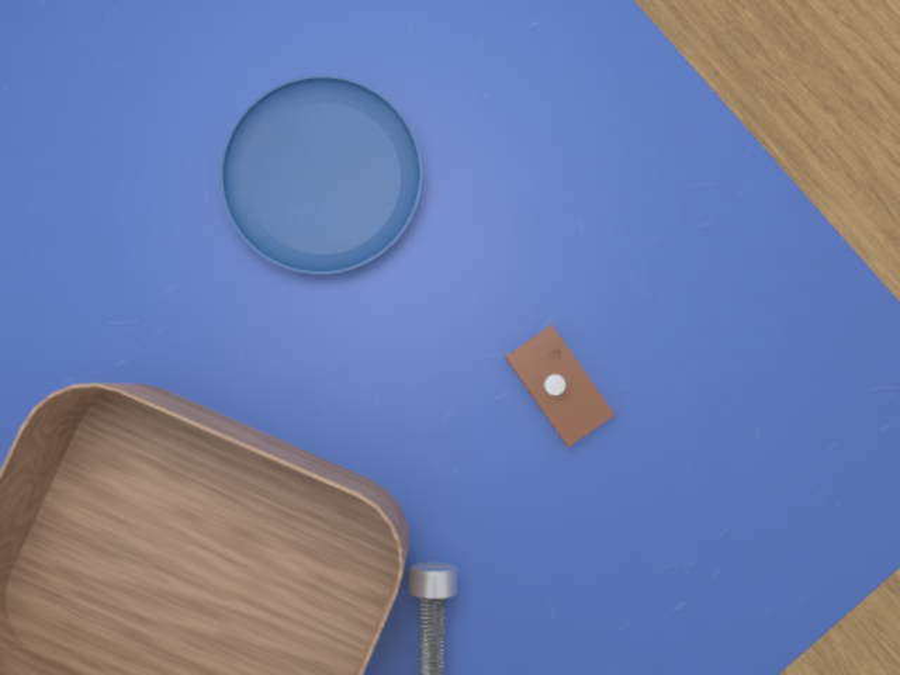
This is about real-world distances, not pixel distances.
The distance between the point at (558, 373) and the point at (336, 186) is 0.241 metres.
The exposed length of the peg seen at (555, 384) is 0.010 metres.
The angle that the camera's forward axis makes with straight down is 4 degrees.
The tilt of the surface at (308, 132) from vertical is 90 degrees.
